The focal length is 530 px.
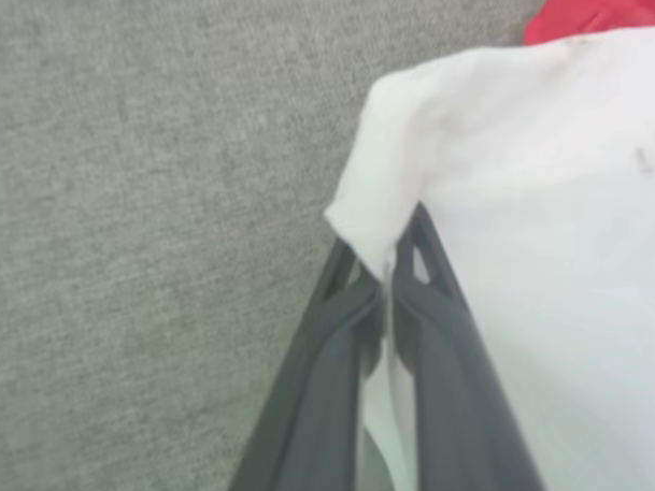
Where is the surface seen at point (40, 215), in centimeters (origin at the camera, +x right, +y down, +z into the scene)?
(-6.4, -0.7, 12.9)

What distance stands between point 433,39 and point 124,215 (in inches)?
3.45

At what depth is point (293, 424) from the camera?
0.066 meters

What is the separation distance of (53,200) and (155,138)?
0.085ft

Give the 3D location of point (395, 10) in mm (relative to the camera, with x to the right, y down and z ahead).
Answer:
(18, -63, 134)

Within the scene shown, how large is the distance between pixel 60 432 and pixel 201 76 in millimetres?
84

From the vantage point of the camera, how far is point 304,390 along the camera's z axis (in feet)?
0.226

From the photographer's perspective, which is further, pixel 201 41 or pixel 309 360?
pixel 201 41

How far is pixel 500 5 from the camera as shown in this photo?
134 millimetres

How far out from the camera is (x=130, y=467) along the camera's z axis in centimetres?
12.1

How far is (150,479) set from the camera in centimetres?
12.1

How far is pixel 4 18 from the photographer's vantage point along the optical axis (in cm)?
13.8

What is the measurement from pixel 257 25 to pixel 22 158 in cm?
6.3

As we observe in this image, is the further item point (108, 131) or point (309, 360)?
point (108, 131)

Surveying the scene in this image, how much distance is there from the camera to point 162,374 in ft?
0.403

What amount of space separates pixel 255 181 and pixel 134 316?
3.9cm

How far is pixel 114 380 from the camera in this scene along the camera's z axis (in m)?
0.123

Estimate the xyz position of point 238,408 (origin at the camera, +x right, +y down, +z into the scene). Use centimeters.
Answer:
(-1.9, 3.4, 12.2)

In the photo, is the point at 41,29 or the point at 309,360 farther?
the point at 41,29

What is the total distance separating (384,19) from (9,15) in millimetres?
95

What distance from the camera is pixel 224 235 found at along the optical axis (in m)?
0.127
